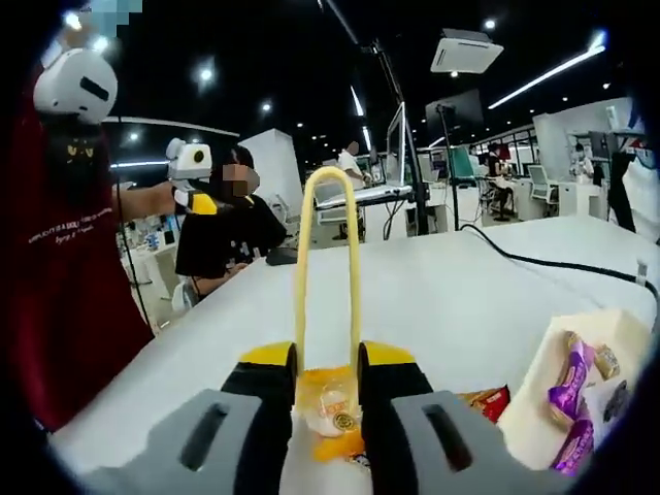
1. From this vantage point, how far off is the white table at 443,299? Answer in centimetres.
Somewhere near 23.2 cm.
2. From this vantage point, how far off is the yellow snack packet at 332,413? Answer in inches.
4.4 in, roughly.
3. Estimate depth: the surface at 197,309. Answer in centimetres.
It's roughly 31.8 cm from the lens.
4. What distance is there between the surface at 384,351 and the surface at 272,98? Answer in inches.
About 171.2 in apart.
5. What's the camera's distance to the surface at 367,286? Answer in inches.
Looks like 12.4 in.
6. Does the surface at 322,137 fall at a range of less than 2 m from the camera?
No.
